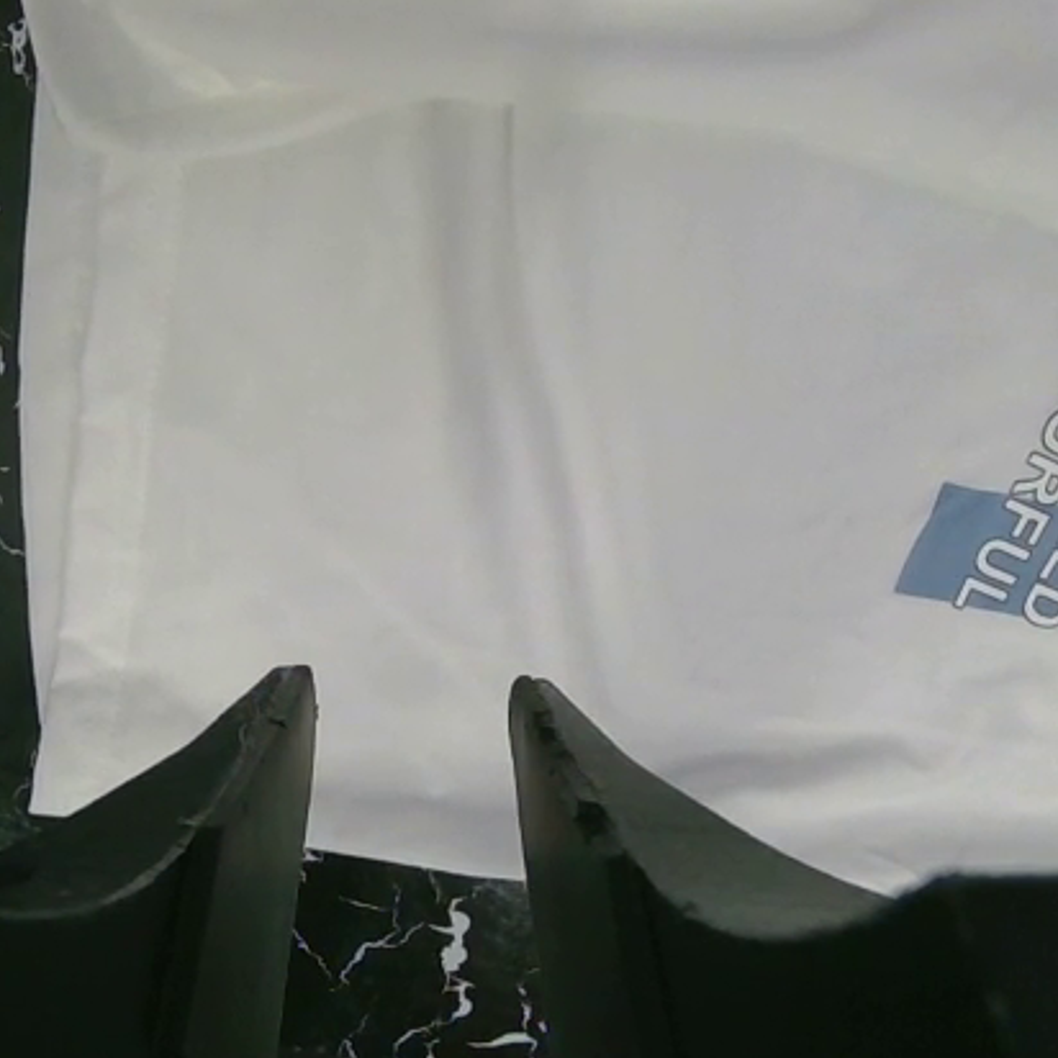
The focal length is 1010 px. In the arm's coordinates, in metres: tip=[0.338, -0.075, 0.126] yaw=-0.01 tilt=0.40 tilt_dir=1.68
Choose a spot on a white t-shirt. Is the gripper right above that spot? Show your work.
White t-shirt: at (453, 394)
Spot straight below the gripper: (441, 444)
Error right in the picture: about 0.003 m
Error up in the picture: about 0.013 m
Picture right, in the arm's axes = (cos(yaw), sin(yaw)) = (cos(-0.01), sin(-0.01)) = (1.000, -0.010)
Picture up, in the arm's axes = (-sin(yaw), cos(yaw)) = (0.010, 1.000)
Move = error right * picture right + error up * picture up = 0.003 * (1.000, -0.010) + 0.013 * (0.010, 1.000) = (0.003, 0.013) m
Target = tip + move = (0.338, -0.075) + (0.003, 0.013) = (0.341, -0.062) m
Length of the move = sqrt(0.003^2 + 0.013^2) = 0.013 m
Lined up (within 0.02 m)? 0.013 < 0.02, so yes
